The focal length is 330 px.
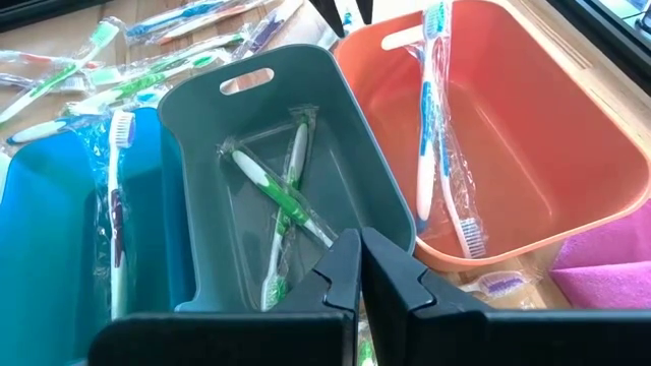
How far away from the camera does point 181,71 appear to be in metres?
0.381

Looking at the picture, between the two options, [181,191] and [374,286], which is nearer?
[374,286]

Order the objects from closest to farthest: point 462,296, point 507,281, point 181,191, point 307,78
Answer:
point 462,296 → point 507,281 → point 181,191 → point 307,78

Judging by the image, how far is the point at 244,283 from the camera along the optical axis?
0.254 m

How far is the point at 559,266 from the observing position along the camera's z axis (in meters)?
0.235

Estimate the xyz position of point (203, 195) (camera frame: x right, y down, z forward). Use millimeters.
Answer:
(-106, 11, 273)

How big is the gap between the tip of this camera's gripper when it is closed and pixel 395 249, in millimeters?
23

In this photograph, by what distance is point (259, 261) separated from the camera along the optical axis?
0.261 metres

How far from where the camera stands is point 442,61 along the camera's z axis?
25.8 cm

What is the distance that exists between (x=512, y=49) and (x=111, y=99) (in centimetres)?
41.0

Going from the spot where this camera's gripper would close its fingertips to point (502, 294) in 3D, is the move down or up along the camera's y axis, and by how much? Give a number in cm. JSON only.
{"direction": "down", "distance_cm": 5.8}

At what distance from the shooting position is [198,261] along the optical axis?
0.224m

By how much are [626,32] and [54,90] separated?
2.034 feet

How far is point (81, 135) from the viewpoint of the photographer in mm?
268

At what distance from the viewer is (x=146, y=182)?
1.042 ft

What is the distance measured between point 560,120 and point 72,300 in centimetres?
40.4

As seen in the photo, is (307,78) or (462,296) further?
(307,78)

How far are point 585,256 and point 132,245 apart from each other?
34.4 cm

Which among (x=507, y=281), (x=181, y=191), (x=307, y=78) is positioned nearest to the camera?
(x=507, y=281)

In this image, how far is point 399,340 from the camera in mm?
66

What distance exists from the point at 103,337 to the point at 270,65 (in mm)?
268

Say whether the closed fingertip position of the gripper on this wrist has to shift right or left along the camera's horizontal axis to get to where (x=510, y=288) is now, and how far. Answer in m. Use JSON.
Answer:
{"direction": "right", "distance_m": 0.111}

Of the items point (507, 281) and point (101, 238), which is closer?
point (507, 281)

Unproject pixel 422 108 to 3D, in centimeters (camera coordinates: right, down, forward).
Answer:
(7.2, -5.9, 26.1)

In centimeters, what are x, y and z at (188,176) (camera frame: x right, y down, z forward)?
(-11.5, -0.5, 26.3)

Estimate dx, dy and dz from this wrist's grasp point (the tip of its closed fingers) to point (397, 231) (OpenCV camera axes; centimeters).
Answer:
(3.1, 1.3, 10.3)

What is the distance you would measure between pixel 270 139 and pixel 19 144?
28.9 centimetres
